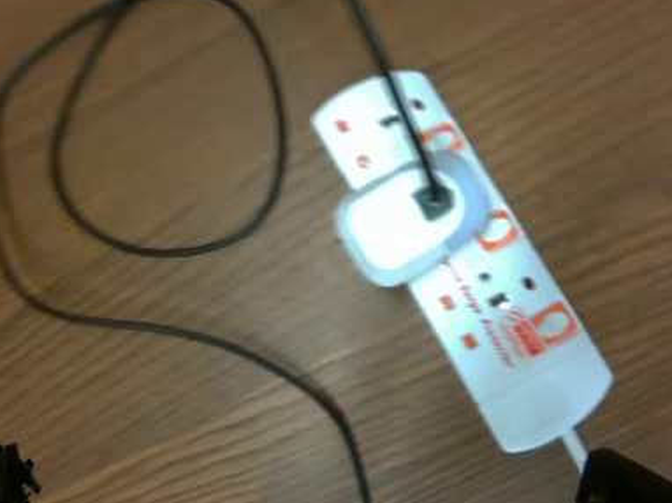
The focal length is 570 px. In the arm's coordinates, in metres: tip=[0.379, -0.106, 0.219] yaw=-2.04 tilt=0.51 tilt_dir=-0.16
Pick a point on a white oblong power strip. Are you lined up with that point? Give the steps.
White oblong power strip: at (523, 349)
Spot straight below the gripper: (375, 353)
Gap right in the picture ~ 0.073 m
Gap up in the picture ~ 0.006 m
Picture right, in the arm's axes = (cos(yaw), sin(yaw)) = (cos(-2.04), sin(-2.04)) = (-0.452, -0.892)
Picture up, in the arm's axes = (-sin(yaw), cos(yaw)) = (0.892, -0.452)
Move = gap right * picture right + gap up * picture up = 0.073 * (-0.452, -0.892) + 0.006 * (0.892, -0.452) = (-0.028, -0.068) m
New position = tip + move = (0.379, -0.106) + (-0.028, -0.068) = (0.351, -0.174) m
Length of the move = sqrt((-0.028)**2 + (-0.068)**2) = 0.074 m
Lined up (within 0.02 m)? 0.074 >= 0.02, so no
